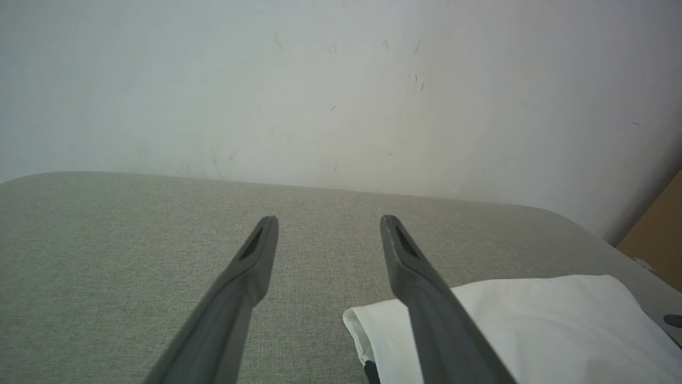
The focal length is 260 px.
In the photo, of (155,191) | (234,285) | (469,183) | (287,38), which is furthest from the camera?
(469,183)

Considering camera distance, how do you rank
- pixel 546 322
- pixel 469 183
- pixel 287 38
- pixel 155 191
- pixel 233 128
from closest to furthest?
pixel 546 322
pixel 155 191
pixel 287 38
pixel 233 128
pixel 469 183

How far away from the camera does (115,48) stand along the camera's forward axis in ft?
1.45

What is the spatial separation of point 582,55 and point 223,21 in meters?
0.76

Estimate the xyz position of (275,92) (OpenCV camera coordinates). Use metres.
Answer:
(-0.123, -0.178, 0.514)

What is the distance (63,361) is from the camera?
0.550 ft

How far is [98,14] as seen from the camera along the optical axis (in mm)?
413

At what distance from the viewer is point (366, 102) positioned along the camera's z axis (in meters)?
0.55

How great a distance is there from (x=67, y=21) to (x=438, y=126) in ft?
2.35

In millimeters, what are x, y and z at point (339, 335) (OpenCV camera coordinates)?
(1, 125, 215)

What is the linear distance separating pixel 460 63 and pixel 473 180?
0.989 feet

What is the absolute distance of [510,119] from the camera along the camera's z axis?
2.034 ft

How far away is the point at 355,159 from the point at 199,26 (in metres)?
0.39

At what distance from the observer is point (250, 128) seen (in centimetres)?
54.1

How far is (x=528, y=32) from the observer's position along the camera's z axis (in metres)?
0.53

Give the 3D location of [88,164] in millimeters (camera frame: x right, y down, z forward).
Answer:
(-515, -40, 529)

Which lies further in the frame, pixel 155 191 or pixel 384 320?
pixel 155 191

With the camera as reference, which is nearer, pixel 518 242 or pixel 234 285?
pixel 234 285

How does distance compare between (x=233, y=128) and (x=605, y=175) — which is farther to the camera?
(x=605, y=175)

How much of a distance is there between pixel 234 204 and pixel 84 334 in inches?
8.09

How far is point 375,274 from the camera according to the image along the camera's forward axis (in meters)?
0.28

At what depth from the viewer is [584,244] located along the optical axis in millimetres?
445

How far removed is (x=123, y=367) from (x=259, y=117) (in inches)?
17.53
